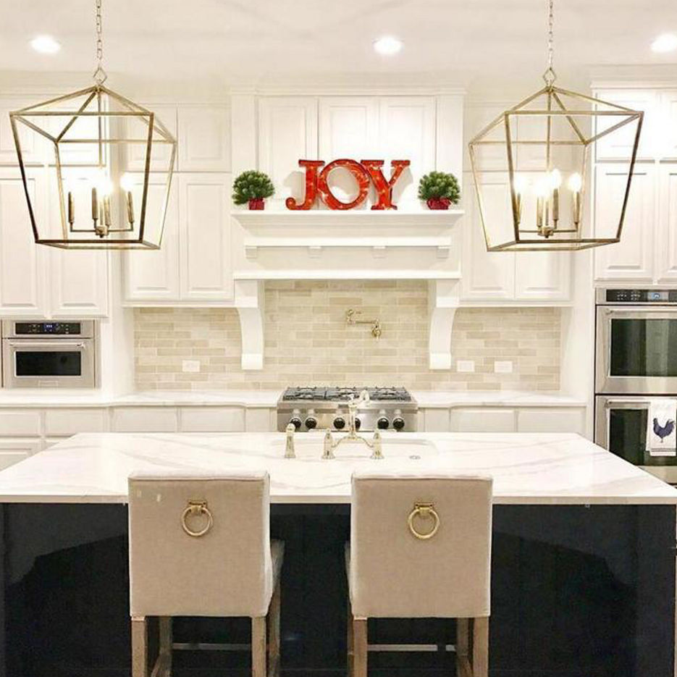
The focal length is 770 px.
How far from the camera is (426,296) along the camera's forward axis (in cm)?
542

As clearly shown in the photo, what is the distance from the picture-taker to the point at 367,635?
2652mm

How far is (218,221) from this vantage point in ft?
16.6

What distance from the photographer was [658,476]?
4.77m

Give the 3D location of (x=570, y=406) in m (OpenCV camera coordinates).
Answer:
(1.46, 0.43, 4.85)

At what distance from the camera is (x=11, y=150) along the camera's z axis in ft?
15.9

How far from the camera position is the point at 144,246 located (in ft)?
8.10

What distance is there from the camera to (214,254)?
5073mm

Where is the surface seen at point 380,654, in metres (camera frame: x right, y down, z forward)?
(0.15, 1.15, 2.81)

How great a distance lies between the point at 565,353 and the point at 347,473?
3.00m

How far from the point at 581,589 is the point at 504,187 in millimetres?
3000

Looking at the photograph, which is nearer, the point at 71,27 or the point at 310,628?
the point at 310,628

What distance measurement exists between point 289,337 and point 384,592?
10.9 ft

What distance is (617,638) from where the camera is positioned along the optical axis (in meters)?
2.65

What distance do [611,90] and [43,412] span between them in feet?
13.3

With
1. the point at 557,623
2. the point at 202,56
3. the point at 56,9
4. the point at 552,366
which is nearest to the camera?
the point at 557,623

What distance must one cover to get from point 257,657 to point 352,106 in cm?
363

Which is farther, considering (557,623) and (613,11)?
(613,11)

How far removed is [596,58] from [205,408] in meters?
3.19

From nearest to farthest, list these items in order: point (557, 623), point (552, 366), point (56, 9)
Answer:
point (557, 623) < point (56, 9) < point (552, 366)

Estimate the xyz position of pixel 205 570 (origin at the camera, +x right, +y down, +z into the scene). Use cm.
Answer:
(-39, 67, 223)

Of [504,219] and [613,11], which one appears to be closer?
[613,11]

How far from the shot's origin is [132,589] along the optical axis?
2247 millimetres
